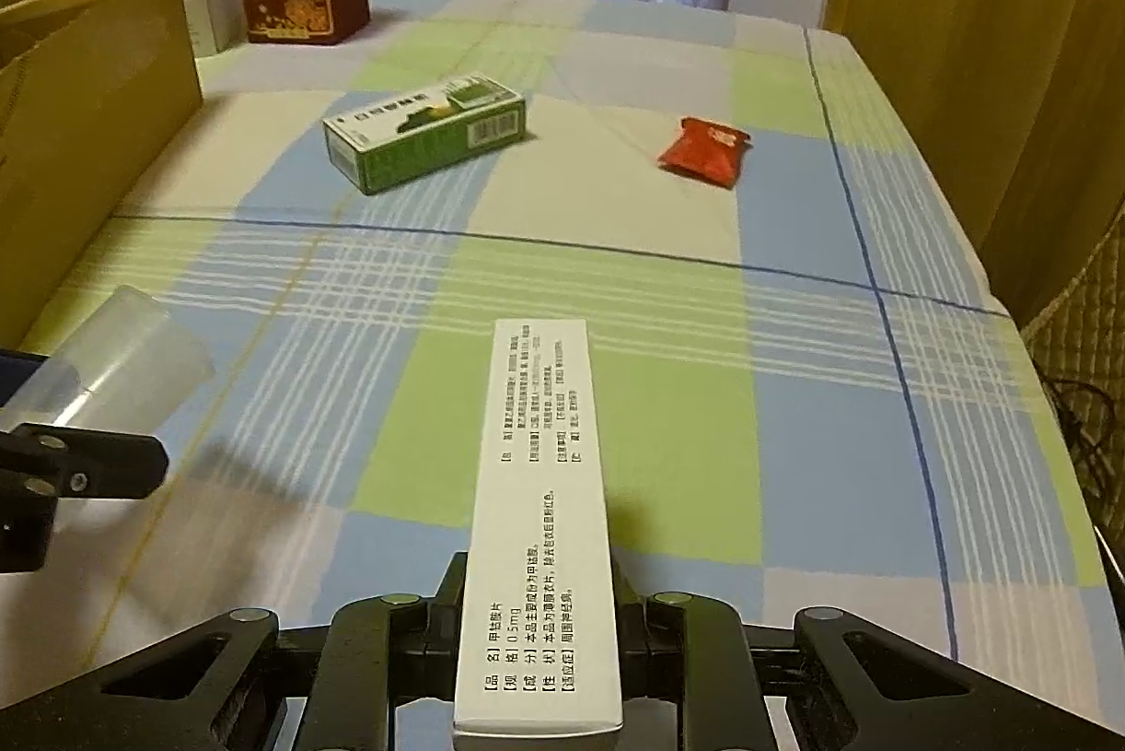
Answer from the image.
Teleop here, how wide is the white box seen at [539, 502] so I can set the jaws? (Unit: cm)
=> About 2.2 centimeters, judging by the image.
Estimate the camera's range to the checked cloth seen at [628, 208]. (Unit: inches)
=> The depth is 14.5 inches.
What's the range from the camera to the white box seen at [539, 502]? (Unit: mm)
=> Close to 112 millimeters.
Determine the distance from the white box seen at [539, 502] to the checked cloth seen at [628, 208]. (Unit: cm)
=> Roughly 28.9 centimeters.
